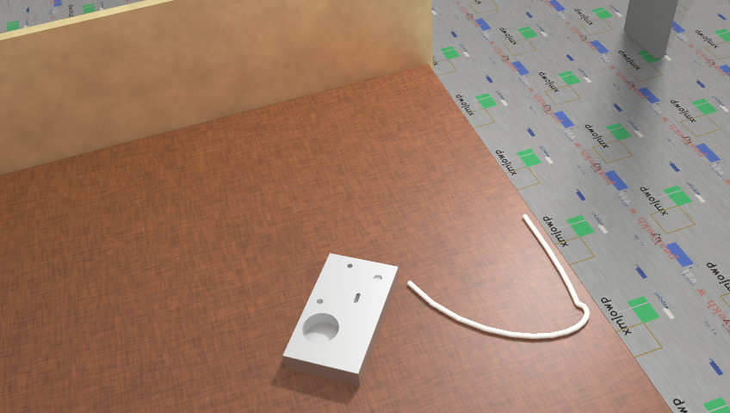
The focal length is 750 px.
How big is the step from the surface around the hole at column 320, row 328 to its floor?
~2 cm.

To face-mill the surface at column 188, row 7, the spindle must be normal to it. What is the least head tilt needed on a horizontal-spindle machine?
~0 deg.

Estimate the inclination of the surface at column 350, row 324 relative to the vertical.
~90 deg.

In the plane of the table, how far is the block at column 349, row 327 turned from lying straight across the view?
~72 deg.

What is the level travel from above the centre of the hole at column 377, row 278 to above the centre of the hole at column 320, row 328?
~11 cm.

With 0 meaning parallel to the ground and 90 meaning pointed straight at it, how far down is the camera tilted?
~45 deg.

